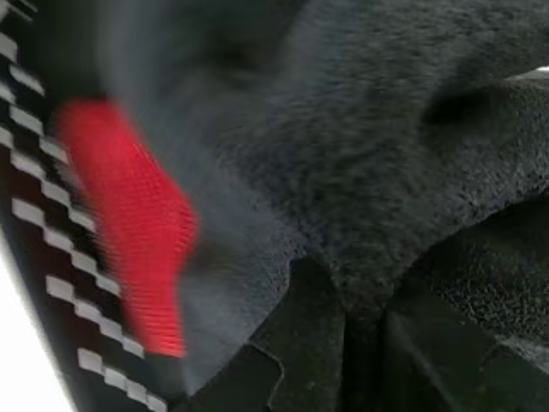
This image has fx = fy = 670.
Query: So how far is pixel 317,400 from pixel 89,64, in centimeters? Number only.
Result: 18.9
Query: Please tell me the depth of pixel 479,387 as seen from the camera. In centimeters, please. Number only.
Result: 6.4
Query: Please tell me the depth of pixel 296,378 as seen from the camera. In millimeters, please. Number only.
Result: 65
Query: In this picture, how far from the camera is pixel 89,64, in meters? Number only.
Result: 0.225
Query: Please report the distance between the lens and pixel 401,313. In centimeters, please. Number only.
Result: 8.2
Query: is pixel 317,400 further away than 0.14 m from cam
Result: no
